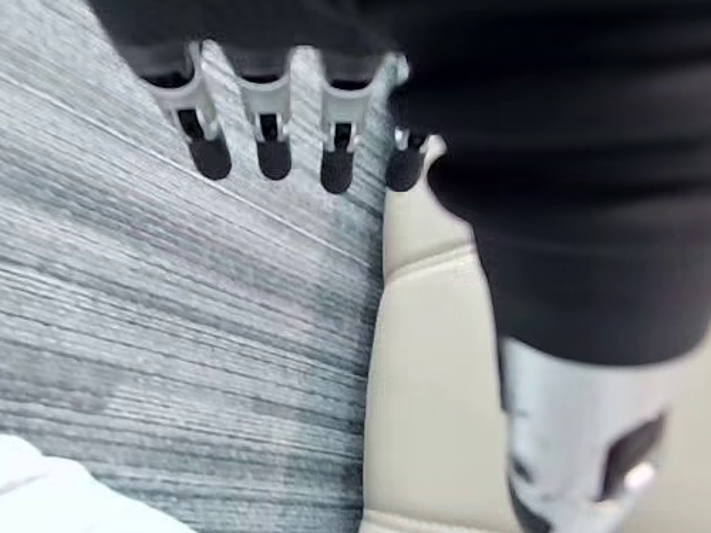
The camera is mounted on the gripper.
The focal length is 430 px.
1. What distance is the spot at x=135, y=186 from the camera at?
~31.2 cm.
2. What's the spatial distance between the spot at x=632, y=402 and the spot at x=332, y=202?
~40.0 cm.
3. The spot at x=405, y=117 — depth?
~6.1 cm.
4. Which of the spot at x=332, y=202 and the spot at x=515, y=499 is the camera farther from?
The spot at x=332, y=202.
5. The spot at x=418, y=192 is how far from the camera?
~39.4 cm.
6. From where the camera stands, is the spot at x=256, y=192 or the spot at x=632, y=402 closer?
The spot at x=632, y=402.
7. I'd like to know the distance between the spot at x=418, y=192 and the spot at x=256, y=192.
~14.8 cm.
